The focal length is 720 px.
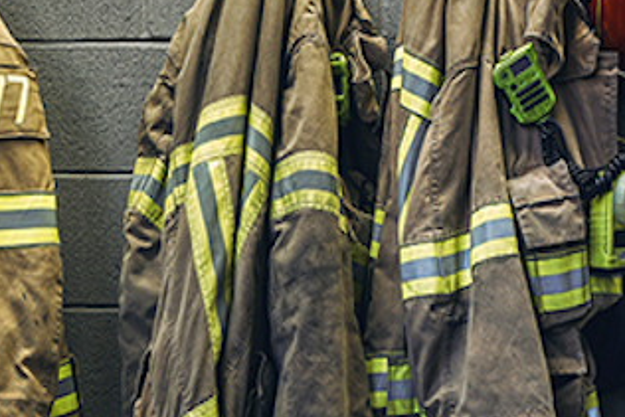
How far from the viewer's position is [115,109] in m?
1.48

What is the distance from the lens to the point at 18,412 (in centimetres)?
109

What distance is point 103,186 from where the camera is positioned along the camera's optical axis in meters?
1.47

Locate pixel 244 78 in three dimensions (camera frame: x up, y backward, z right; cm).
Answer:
(22, -120, -12)

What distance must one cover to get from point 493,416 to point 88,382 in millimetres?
799

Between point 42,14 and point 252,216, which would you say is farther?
point 42,14

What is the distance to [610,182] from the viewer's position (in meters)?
1.26

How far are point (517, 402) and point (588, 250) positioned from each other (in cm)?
31

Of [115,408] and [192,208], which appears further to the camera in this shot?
[115,408]

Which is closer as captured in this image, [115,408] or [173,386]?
[173,386]

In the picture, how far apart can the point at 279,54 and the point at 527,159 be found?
17.8 inches

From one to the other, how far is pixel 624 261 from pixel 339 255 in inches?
19.4

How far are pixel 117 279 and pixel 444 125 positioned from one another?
0.72 m

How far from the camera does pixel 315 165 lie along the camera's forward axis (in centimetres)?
117

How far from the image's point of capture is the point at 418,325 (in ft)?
3.89

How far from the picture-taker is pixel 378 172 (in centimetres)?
135

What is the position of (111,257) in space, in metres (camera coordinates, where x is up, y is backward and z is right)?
(-0.10, -1.47, -0.42)

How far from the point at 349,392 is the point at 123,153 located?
26.9 inches

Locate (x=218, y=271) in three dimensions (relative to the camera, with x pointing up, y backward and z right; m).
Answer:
(-0.10, -1.12, -0.15)

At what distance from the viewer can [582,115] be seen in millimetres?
1324

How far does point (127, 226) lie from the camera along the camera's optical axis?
126cm
